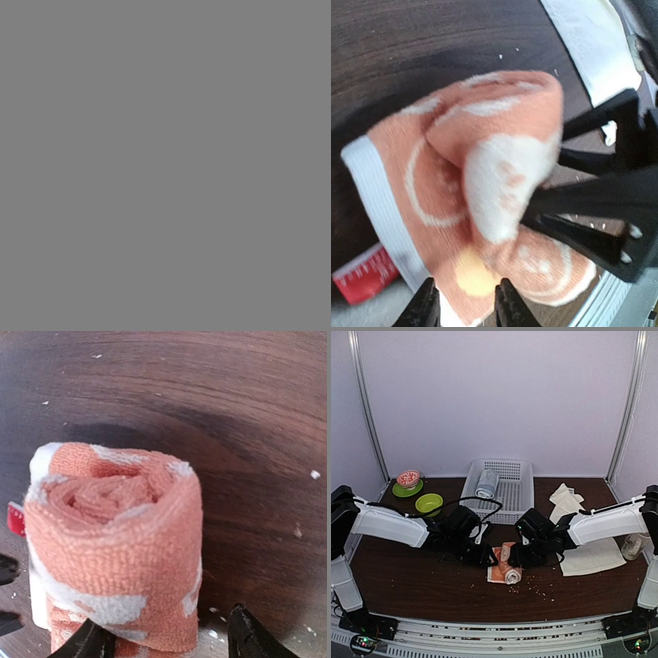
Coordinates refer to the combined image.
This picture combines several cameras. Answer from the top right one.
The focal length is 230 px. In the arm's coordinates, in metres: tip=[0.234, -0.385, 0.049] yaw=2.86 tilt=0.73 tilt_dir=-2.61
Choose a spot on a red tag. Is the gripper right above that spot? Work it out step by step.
Red tag: pixel (365, 275)
Where the gripper would land: (456, 281)
Gap right in the picture ≈ -0.041 m
Gap up in the picture ≈ 0.005 m
Picture right, in the arm's axes = (cos(yaw), sin(yaw)) = (cos(2.86), sin(2.86)) = (-0.961, 0.278)
Picture up, in the arm's axes = (-sin(yaw), cos(yaw)) = (-0.278, -0.961)
Move = gap right × picture right + gap up × picture up = -0.041 × (-0.961, 0.278) + 0.005 × (-0.278, -0.961) = (0.038, -0.016) m
Goal = tip + move = (0.234, -0.385) + (0.038, -0.016) = (0.272, -0.401) m
Length of the move = √(0.038² + (-0.016)²) = 0.041 m
Lined up (within 0.02 m)? 0.041 ≥ 0.02, so no
